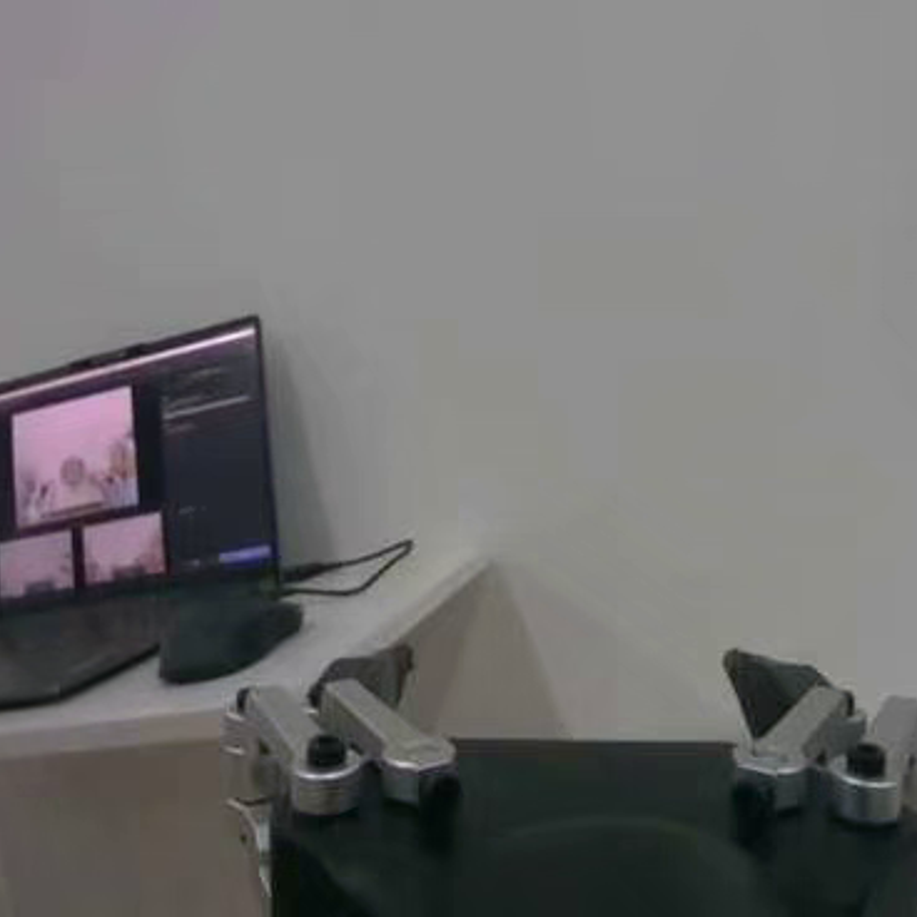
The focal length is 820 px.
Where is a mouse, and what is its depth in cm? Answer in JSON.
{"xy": [225, 634], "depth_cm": 48.8}
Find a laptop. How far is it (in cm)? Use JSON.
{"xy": [125, 449], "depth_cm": 78.0}
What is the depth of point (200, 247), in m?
0.784
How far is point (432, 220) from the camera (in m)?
0.726
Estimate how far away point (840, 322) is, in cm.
65.4
